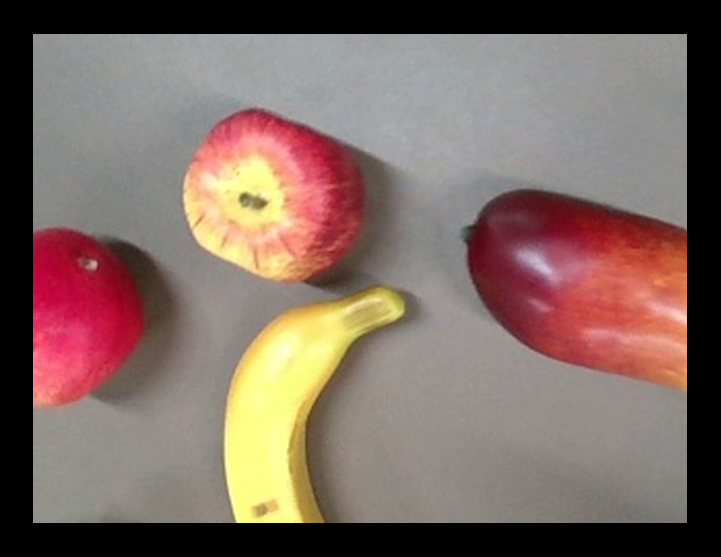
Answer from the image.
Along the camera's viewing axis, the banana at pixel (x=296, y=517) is 355 mm out.
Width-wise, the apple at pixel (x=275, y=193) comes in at 71 mm.
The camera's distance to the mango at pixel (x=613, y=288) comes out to 296 mm.
